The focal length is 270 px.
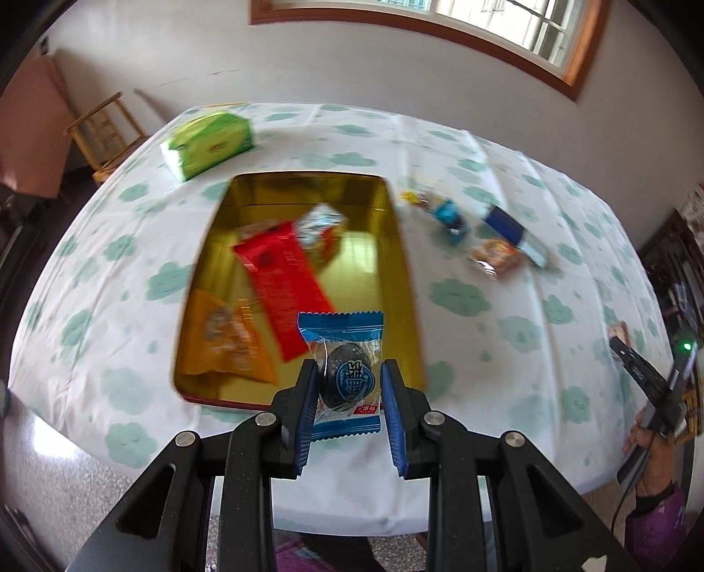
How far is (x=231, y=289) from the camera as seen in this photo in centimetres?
24.2

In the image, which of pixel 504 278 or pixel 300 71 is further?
pixel 300 71

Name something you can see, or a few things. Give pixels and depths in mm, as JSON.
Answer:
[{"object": "blue-wrapped snack", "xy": [341, 374], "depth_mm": 109}, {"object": "table", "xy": [484, 308], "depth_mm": 264}, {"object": "gold tin", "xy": [304, 185], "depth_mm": 282}]

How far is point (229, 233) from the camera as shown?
26.5 centimetres

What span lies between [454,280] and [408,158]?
0.803 ft

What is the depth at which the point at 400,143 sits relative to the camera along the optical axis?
426mm

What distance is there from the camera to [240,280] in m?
0.249

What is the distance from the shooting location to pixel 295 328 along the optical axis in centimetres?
21.5

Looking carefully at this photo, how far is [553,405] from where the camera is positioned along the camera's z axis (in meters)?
0.212

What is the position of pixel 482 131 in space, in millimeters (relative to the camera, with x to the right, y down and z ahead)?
(631, -807, 1014)

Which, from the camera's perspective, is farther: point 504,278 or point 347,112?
point 347,112

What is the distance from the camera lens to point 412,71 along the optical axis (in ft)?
2.729

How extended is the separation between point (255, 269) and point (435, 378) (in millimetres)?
180

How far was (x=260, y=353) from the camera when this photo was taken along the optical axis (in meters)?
0.195

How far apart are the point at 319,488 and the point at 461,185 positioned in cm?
43.3

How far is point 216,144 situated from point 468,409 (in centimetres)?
45.8

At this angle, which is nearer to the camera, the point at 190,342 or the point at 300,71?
the point at 190,342

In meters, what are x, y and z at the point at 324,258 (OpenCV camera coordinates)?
(-0.028, -0.041, 0.272)
